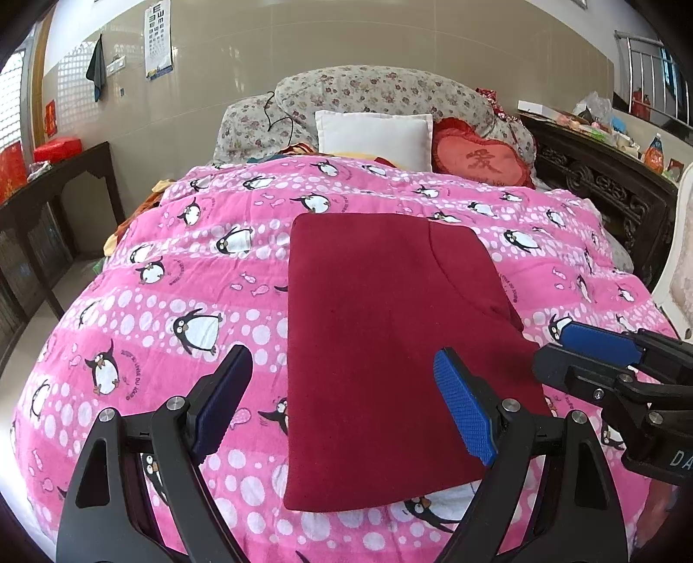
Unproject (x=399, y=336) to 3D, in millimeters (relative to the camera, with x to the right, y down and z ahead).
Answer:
(38, 36, 176)

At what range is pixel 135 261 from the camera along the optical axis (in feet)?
1.084

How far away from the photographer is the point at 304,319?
18.7cm

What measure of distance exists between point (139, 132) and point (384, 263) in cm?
164.3

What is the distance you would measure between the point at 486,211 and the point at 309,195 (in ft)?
0.993

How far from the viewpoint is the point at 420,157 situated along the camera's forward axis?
788 mm

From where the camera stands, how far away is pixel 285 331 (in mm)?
239

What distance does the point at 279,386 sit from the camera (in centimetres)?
19.7

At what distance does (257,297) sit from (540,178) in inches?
56.27

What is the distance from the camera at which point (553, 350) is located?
8.8cm

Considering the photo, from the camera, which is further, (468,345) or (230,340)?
(230,340)

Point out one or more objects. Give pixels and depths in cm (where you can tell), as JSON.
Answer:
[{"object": "dark red garment", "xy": [380, 328], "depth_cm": 18.0}, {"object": "red heart cushion", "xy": [481, 163], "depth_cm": 76.9}, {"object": "pink penguin quilt", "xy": [182, 277], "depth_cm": 26.8}, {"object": "carved dark wooden cabinet", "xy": [607, 181]}, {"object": "white pillow", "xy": [374, 134], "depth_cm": 76.5}]

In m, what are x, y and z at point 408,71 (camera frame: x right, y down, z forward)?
(0.255, -0.828, 0.776)

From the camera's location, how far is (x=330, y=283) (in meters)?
0.208

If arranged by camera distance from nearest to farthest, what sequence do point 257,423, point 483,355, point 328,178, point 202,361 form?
point 483,355, point 257,423, point 202,361, point 328,178

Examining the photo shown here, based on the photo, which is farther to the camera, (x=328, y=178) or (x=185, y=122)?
(x=185, y=122)

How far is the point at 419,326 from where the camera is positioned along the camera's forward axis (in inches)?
7.05

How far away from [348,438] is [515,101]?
5.595ft
